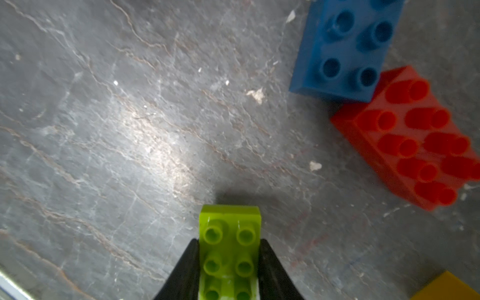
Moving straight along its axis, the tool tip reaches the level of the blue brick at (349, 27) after 0.017 meters.
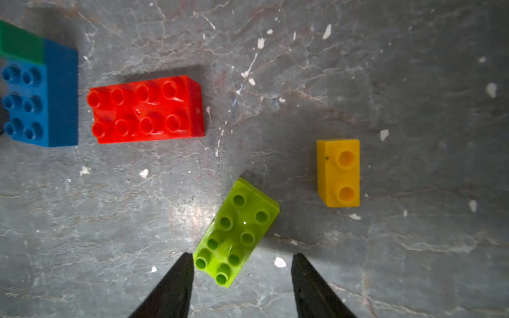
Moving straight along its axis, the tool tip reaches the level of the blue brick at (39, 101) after 0.051 meters.
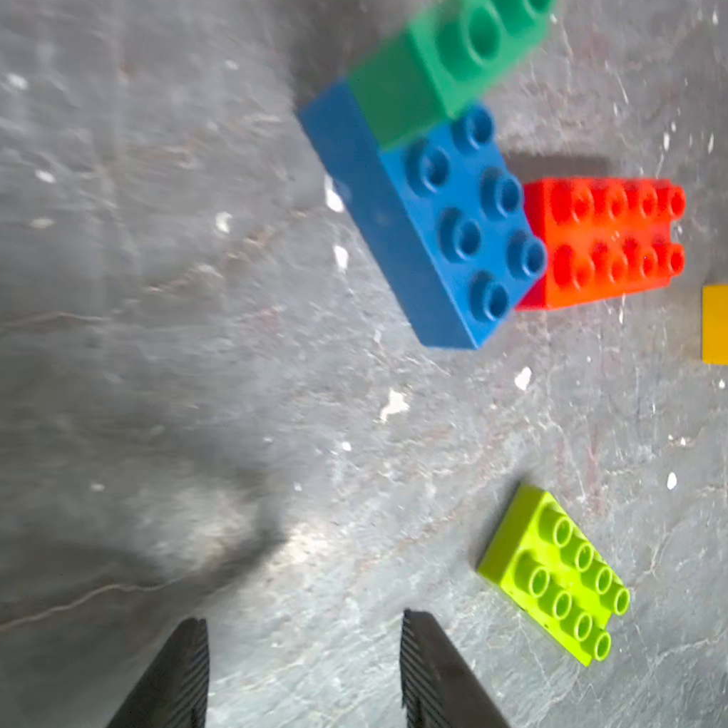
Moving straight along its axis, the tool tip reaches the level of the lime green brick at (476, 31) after 0.031 meters.
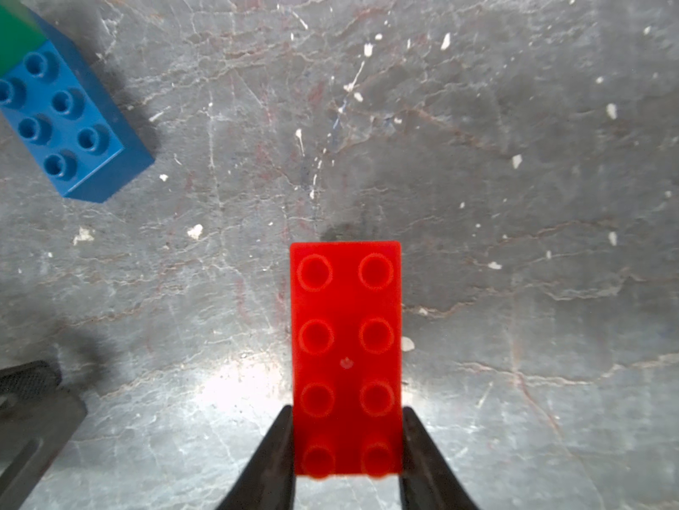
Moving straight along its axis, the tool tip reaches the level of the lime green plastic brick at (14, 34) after 0.061 meters.
